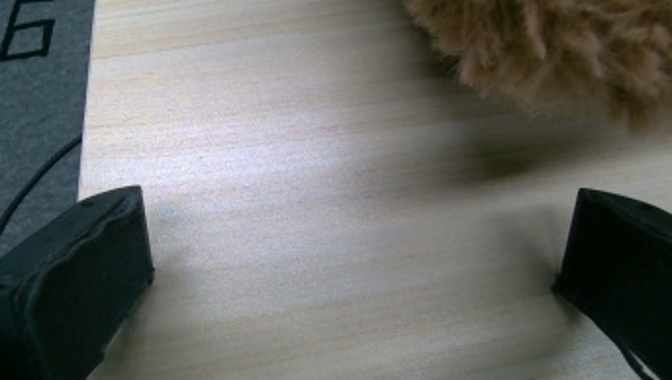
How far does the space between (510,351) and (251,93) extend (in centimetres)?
9.4

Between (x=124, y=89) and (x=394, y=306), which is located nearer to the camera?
(x=394, y=306)

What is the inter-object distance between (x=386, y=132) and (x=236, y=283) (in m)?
0.057

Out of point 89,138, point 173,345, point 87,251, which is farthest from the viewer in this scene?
point 89,138

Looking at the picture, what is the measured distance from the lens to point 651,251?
7.2 cm

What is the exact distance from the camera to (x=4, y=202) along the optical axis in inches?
30.10

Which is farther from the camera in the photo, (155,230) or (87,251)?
(155,230)

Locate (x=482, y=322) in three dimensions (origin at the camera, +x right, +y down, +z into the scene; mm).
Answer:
(33, 30, 98)

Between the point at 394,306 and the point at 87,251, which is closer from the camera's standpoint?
the point at 87,251

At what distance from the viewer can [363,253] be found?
0.341 feet

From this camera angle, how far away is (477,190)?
11.2 centimetres

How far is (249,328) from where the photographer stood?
0.314 feet

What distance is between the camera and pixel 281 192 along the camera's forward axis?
110mm

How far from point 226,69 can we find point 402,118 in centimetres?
5.4

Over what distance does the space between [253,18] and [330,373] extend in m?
0.107

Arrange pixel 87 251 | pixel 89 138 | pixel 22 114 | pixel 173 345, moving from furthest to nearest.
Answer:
pixel 22 114
pixel 89 138
pixel 173 345
pixel 87 251

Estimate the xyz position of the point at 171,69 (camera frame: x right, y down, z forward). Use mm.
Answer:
(-50, -36, 125)

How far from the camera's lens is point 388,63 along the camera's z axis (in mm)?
129

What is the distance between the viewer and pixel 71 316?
61 millimetres

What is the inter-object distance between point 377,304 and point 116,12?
12.3cm

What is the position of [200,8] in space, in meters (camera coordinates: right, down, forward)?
(-0.045, -0.060, 0.137)

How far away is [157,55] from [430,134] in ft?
0.280

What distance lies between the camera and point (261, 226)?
0.346ft
